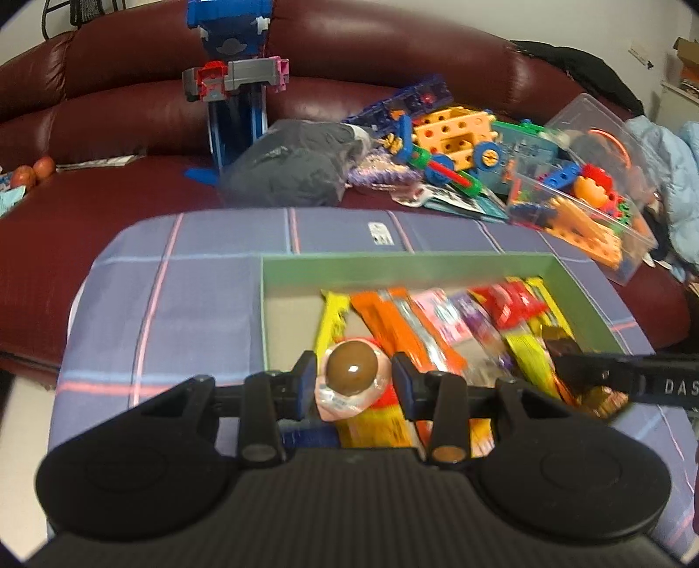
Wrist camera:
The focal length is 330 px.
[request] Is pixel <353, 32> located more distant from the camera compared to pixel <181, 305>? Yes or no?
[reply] Yes.
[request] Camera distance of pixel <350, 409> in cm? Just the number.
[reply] 14.6
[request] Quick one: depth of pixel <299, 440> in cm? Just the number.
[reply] 21.7
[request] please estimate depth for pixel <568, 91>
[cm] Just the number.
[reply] 77.7
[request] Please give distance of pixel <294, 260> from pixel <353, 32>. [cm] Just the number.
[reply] 73.5
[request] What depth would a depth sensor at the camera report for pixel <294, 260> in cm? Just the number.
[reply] 30.5
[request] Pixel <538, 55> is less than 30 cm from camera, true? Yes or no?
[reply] No.
